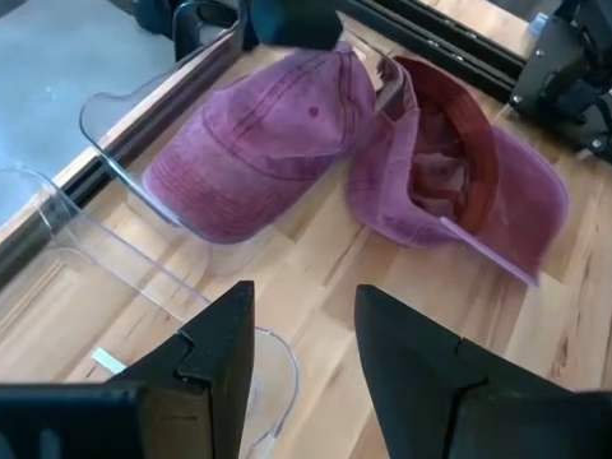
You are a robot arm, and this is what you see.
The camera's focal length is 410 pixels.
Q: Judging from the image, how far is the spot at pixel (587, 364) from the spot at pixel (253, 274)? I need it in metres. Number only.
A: 0.34
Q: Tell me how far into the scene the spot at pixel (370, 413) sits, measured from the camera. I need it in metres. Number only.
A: 0.36
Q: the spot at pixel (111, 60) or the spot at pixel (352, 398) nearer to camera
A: spot at pixel (352, 398)
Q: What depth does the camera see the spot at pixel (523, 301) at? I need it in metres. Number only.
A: 0.44
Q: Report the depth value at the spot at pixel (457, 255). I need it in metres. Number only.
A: 0.45
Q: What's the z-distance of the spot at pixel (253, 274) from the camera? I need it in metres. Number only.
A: 0.39
